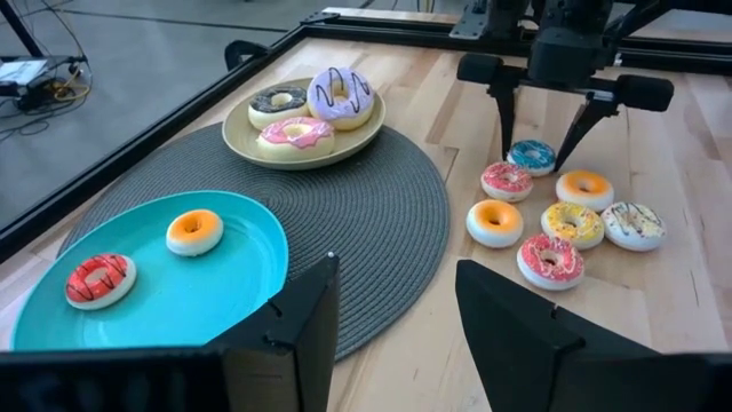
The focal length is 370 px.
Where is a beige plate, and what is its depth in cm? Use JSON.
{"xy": [240, 132], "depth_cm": 45.4}
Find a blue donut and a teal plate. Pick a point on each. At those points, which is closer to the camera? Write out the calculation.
Blue donut: pixel (532, 155), depth ~ 38.0 cm
Teal plate: pixel (191, 296), depth ~ 29.8 cm
Depths: 29.8 < 38.0
Answer: teal plate
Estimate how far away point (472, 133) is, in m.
0.450
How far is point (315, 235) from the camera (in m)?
0.341
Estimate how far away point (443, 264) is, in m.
0.312
